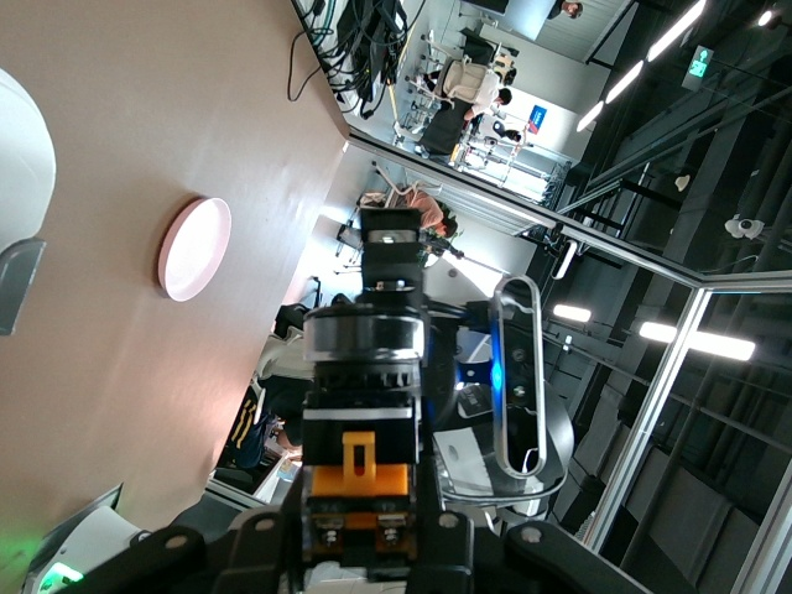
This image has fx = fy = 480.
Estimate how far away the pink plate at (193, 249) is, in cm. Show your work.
Actual span ≈ 17.6 cm
Edge pixels: (169, 295), (218, 198)
Apparent span = √((218 − 169)² + (295 − 198)²) = 109 px
Distance = focal length × actual span ÷ apparent span = 480 × 17.6 ÷ 109 = 77.5 cm
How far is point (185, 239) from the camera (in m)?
0.750
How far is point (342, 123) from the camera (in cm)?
131.0
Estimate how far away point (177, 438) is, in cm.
107.7
